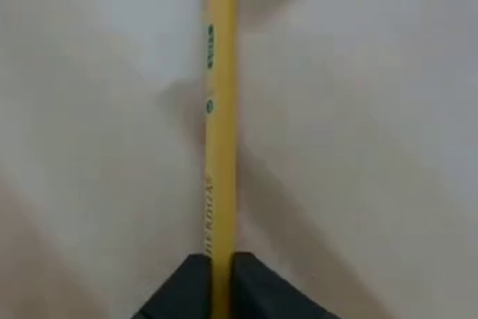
the yellow pencil seen at column 225, row 165 separation from fingertips (inches): 1.3
